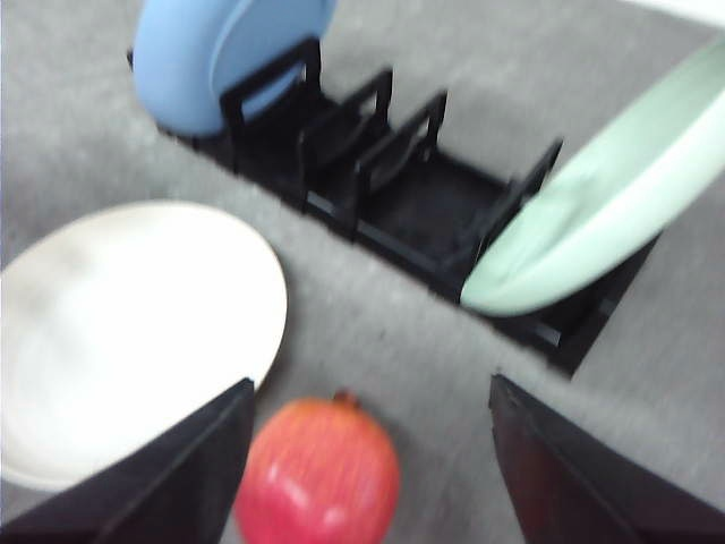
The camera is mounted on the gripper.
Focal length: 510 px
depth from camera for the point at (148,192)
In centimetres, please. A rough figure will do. 42 cm
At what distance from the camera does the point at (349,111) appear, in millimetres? 369 mm
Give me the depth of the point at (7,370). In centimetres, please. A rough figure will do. 33 cm
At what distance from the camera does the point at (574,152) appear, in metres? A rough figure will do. 0.44 m
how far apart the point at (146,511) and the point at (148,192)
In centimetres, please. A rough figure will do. 39 cm
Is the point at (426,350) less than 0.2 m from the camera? no
